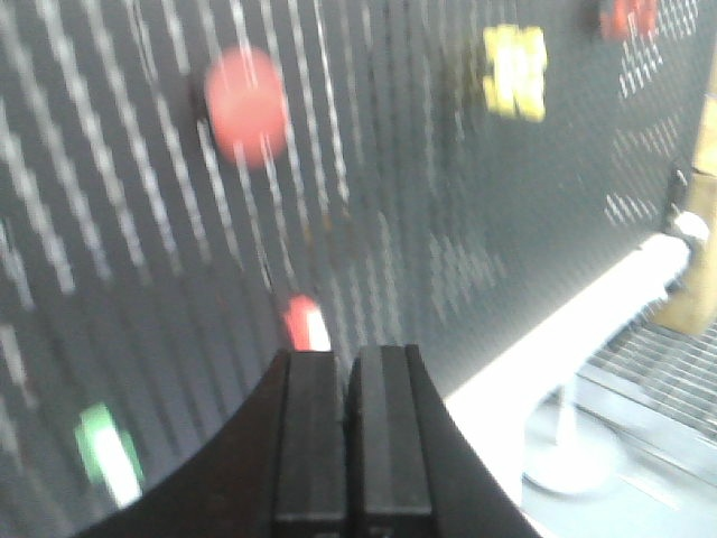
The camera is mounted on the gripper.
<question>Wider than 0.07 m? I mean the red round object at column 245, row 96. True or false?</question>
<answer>false</answer>
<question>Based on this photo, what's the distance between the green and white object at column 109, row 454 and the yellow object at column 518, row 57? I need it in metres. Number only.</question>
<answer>0.340</answer>
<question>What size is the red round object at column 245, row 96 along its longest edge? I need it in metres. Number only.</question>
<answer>0.059</answer>
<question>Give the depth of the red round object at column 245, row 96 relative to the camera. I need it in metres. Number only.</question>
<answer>0.252</answer>
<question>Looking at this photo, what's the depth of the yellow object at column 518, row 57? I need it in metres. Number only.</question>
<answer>0.366</answer>
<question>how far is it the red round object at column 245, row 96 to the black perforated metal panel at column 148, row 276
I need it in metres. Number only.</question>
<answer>0.101</answer>
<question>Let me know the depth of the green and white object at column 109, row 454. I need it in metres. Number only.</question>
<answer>0.291</answer>
